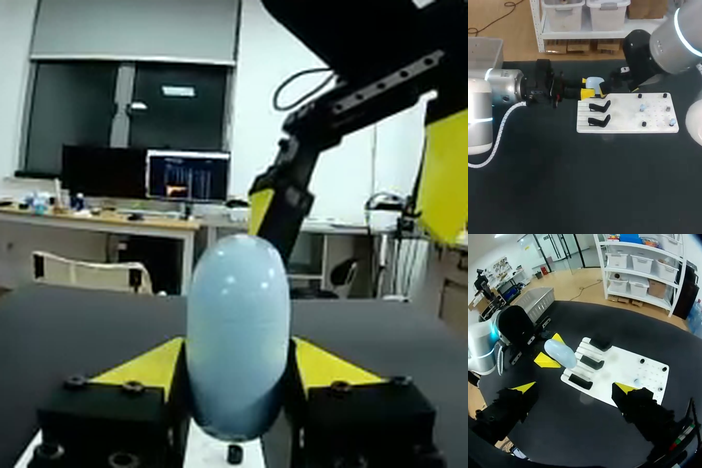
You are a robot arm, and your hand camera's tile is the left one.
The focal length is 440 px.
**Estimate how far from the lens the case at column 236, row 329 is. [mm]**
Approx. 115 mm

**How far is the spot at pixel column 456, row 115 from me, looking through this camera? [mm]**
Approx. 124 mm

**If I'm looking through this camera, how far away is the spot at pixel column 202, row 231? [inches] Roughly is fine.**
Approx. 107 in

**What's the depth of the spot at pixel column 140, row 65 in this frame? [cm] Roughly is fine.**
Approx. 296 cm

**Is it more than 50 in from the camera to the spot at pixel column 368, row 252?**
Yep

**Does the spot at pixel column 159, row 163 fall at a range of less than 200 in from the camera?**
Yep

